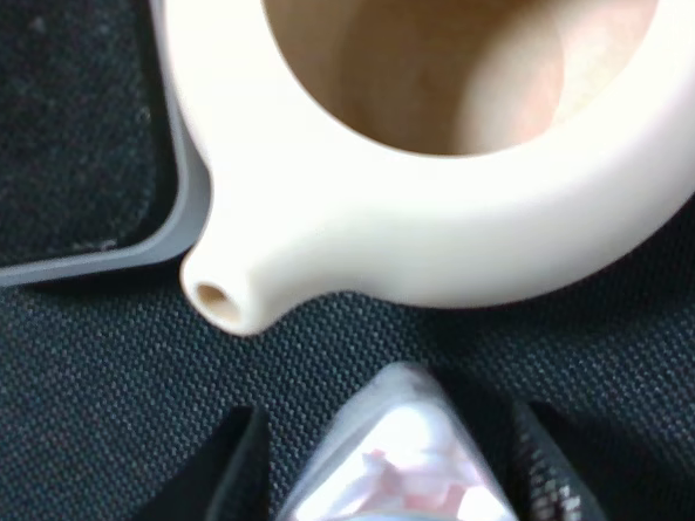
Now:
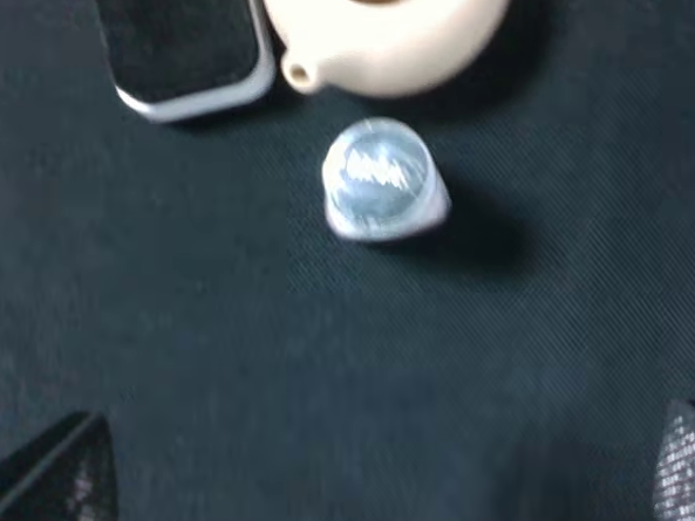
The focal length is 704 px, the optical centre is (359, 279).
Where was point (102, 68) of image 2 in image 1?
out of view
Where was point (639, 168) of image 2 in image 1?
out of view
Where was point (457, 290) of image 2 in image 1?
out of view
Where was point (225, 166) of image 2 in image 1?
[111, 365]
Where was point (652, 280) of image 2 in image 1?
out of view
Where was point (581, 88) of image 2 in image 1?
out of view
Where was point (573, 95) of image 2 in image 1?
out of view
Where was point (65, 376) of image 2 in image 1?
out of view
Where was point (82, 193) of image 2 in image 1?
out of view
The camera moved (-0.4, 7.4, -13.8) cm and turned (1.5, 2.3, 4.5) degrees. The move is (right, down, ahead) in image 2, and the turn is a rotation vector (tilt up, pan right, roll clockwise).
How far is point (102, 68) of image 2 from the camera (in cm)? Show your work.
Match in image 1: out of view, so can't triangulate
Depth ≈ 29.4 cm
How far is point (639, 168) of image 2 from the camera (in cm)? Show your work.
Match in image 1: out of view, so can't triangulate
Depth ≈ 28.1 cm
